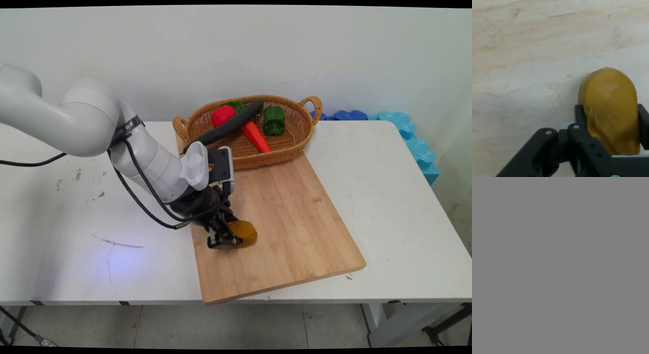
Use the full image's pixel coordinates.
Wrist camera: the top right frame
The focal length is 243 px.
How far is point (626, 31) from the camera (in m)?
0.253
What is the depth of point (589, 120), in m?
0.175
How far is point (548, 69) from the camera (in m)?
0.248
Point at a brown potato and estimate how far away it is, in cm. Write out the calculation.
Position in the image: (611, 105)
Edge pixels: (585, 113), (637, 110)
Apparent size = sqrt((637 - 585)^2 + (113 - 110)^2) = 52 px
True size: about 3.8 cm
Depth = focal length * true size / apparent size = 243 * 3.8 / 52 = 17.8 cm
